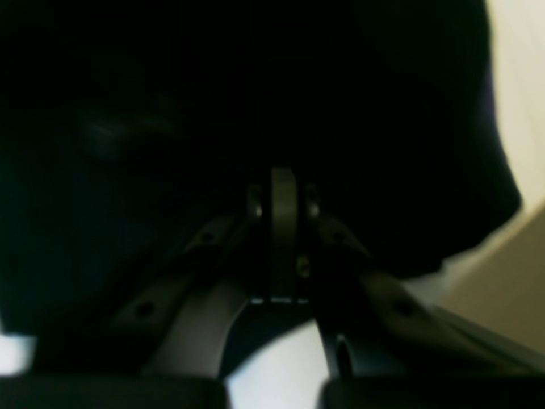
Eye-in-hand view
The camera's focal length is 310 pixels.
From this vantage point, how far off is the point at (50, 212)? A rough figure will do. about 135 mm
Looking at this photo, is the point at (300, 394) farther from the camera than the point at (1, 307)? yes
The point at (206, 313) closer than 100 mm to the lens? yes
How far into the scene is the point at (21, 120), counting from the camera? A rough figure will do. about 133 mm
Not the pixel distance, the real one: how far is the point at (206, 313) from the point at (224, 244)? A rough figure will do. about 18 mm
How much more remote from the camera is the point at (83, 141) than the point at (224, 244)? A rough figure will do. about 53 mm
